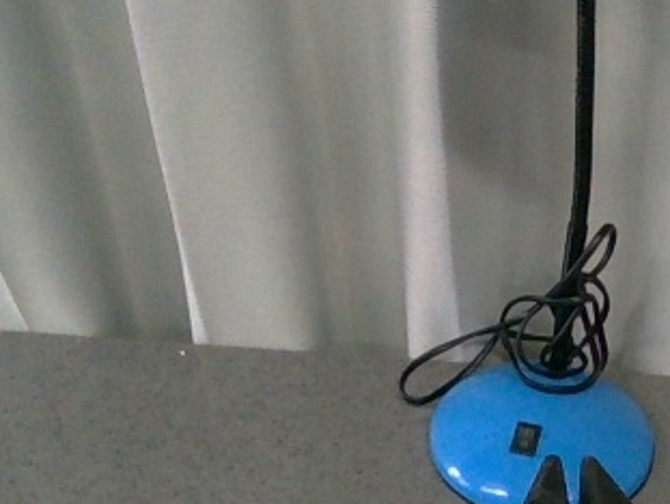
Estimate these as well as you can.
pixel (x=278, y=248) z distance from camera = 59.3 cm
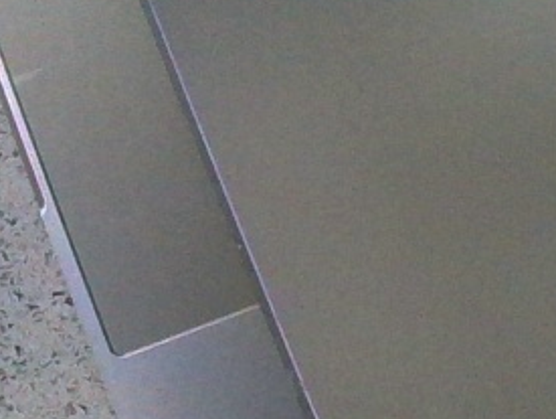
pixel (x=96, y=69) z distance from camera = 21.8 cm
